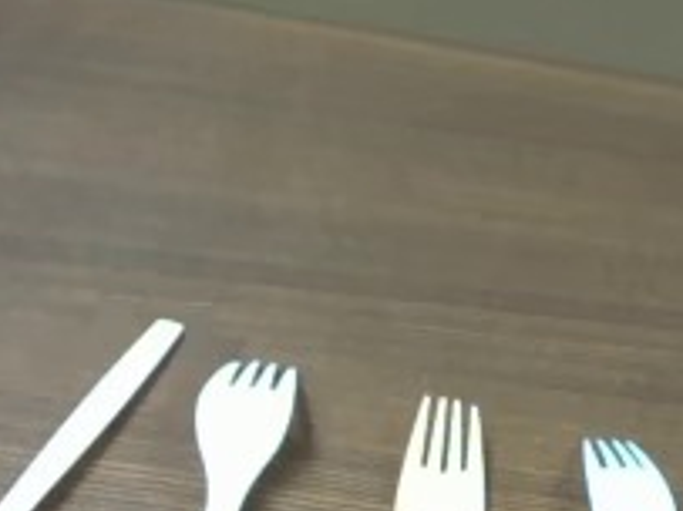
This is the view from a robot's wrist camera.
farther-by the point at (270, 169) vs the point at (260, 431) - 5.8 in
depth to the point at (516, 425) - 14.2 in
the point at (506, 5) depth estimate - 23.5 in
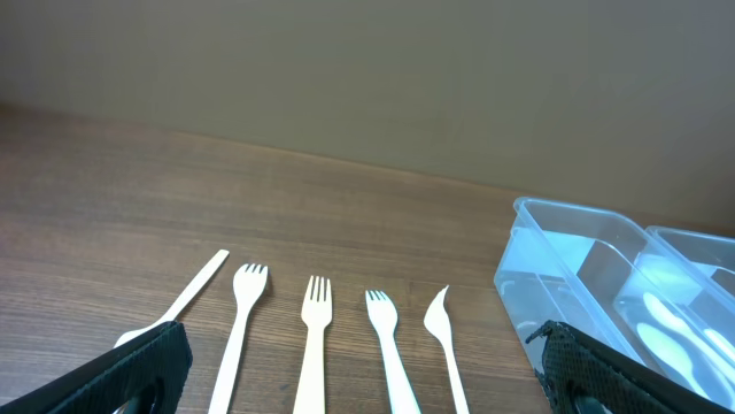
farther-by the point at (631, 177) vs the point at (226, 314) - 13.1 in
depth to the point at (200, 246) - 14.6 in
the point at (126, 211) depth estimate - 15.5 in
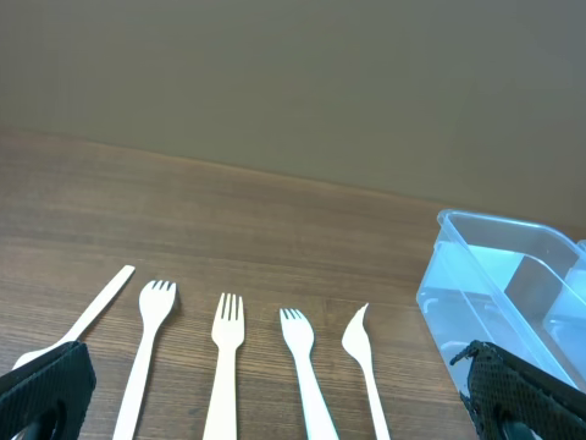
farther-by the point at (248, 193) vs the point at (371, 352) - 8.0 in
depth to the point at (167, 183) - 20.5 in
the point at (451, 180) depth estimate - 25.1 in
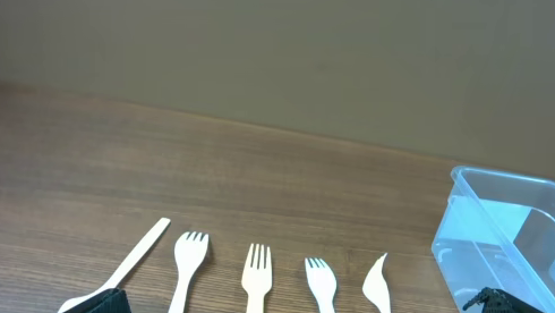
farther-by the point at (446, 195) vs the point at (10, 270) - 8.4 in
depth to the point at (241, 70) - 23.2 in
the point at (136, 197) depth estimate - 15.9 in
